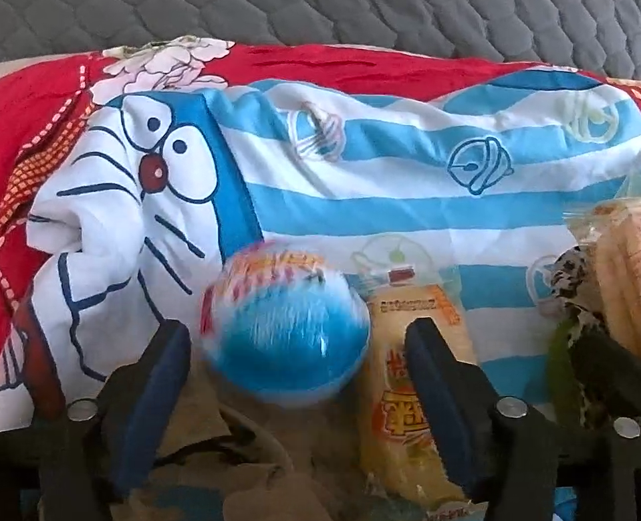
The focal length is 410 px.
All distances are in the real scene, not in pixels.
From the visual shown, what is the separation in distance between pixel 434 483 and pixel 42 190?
172 millimetres

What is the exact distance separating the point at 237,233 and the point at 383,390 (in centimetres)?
9.8

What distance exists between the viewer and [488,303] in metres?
0.168

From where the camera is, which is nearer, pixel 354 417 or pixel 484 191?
pixel 354 417

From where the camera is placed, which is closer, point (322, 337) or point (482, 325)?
point (322, 337)

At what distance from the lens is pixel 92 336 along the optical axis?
0.117 metres

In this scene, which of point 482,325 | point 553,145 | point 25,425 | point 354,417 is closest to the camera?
point 25,425

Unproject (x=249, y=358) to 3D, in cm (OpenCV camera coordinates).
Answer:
(-1.9, 2.7, 11.2)

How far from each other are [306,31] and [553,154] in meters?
0.280

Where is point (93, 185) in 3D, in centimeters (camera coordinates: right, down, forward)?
(-8.6, -2.7, 13.8)

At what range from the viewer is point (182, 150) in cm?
16.9

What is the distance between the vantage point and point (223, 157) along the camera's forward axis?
0.179 m

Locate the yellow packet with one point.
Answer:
(408, 390)

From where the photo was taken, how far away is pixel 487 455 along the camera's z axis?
6.9cm

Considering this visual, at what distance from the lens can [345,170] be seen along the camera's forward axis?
195 mm

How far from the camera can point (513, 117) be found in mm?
191

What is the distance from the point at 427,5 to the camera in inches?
13.67

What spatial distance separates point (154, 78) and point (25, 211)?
0.464 feet
